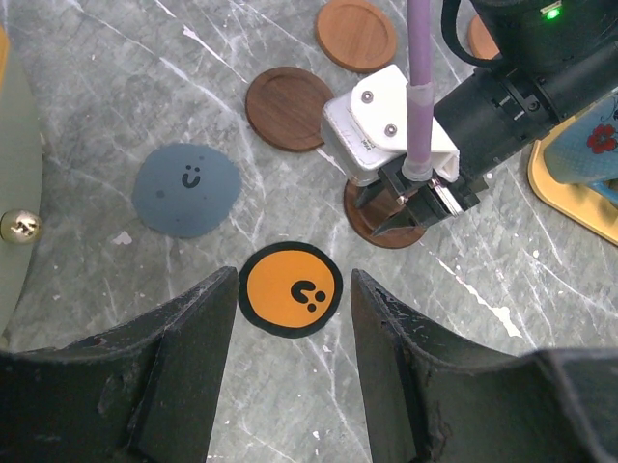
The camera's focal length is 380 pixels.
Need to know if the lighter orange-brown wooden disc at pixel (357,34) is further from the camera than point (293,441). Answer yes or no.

Yes.

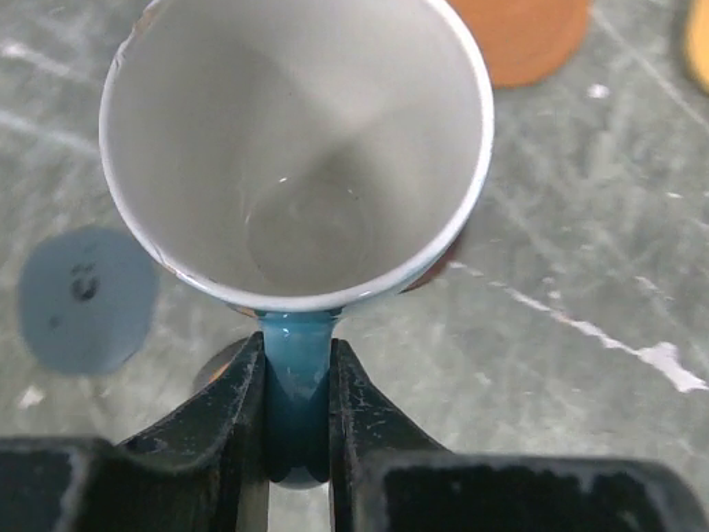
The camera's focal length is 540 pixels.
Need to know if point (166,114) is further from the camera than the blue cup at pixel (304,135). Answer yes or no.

No.

